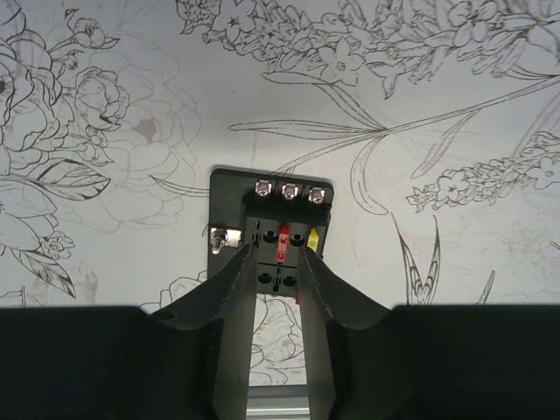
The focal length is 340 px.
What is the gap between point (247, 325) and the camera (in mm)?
122

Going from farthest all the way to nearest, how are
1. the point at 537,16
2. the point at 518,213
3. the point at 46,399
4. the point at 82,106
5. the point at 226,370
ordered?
the point at 518,213 → the point at 82,106 → the point at 537,16 → the point at 226,370 → the point at 46,399

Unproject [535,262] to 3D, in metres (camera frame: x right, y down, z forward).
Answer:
(0.164, 0.033, 0.218)

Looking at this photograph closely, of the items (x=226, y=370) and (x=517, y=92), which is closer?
(x=226, y=370)

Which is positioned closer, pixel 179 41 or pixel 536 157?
pixel 179 41

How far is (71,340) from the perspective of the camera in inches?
1.30

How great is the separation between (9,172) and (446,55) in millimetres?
247

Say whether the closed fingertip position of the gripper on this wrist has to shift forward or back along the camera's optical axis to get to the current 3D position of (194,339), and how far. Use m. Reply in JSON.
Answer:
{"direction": "back", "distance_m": 0.096}

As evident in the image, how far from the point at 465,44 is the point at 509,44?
20 mm

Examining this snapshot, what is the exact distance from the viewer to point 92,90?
17.5 centimetres

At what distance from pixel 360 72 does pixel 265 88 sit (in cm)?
4.7

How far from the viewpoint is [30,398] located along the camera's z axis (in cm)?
3.0

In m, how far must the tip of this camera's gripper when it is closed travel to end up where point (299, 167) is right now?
0.06

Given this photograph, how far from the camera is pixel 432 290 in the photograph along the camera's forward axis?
0.23m

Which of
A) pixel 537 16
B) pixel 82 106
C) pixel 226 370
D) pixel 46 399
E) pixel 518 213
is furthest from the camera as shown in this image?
pixel 518 213

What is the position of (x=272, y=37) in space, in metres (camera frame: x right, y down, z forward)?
(-0.004, -0.082, 0.160)

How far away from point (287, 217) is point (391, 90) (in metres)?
0.08

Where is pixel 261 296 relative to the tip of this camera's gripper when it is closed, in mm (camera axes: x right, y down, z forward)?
(-7, 41, 90)

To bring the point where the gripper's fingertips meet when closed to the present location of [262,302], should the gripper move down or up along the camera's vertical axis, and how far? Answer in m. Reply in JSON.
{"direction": "down", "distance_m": 0.047}

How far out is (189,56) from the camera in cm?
16.5

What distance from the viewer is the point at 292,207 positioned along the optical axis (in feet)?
0.63

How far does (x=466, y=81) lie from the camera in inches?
6.55

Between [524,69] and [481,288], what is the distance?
0.454 ft

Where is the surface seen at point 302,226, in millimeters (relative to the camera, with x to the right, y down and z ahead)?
(12, 8, 187)

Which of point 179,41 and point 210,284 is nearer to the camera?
point 210,284

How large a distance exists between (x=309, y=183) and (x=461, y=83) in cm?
9.1

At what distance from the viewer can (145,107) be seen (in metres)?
0.18
